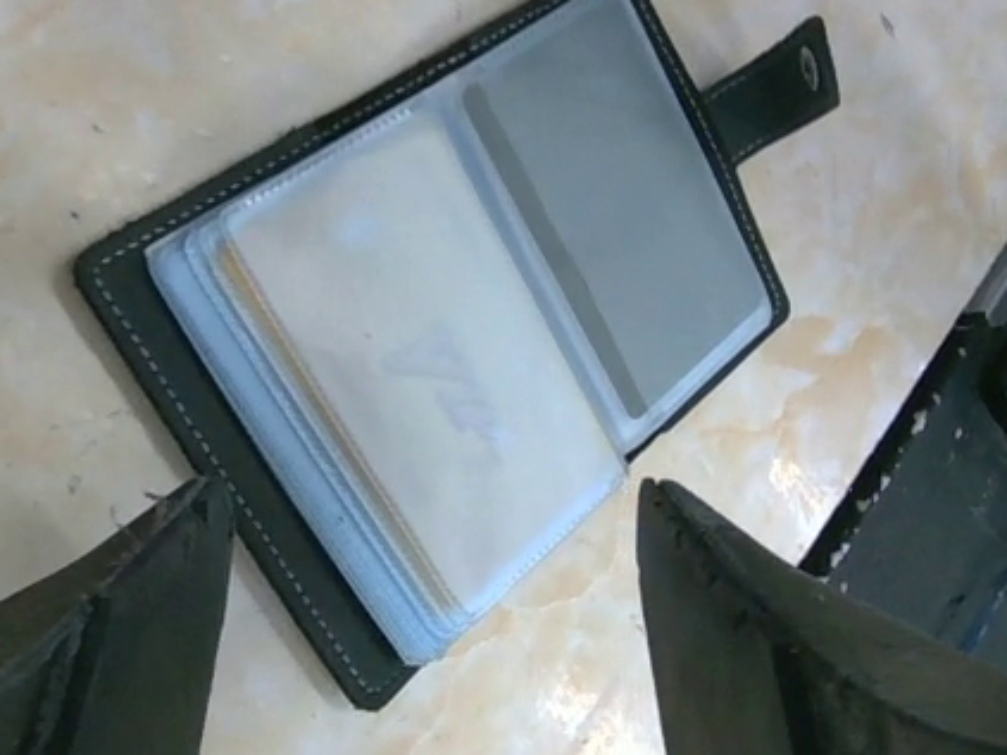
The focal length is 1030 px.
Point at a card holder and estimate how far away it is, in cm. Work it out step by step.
Pixel: (551, 125)
Edges: (398, 80), (639, 448)
Apparent span = √((639 - 398)² + (448 - 80)²) = 440 px
True span ≈ 9.9 cm
Depth = focal length · true span / apparent span = 1030 · 9.9 / 440 = 23.2 cm
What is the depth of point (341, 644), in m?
0.202
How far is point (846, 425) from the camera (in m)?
0.291
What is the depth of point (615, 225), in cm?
24.5
